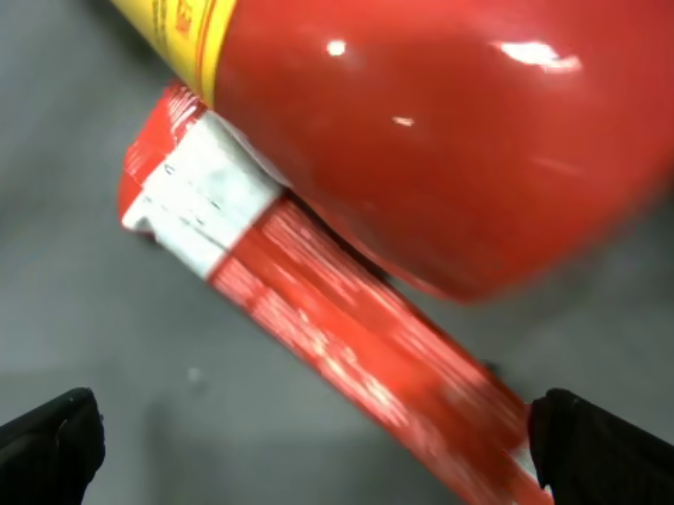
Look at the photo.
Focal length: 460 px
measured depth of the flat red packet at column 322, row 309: 102 mm.
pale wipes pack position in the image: Pale wipes pack not found.
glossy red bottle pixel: column 462, row 126
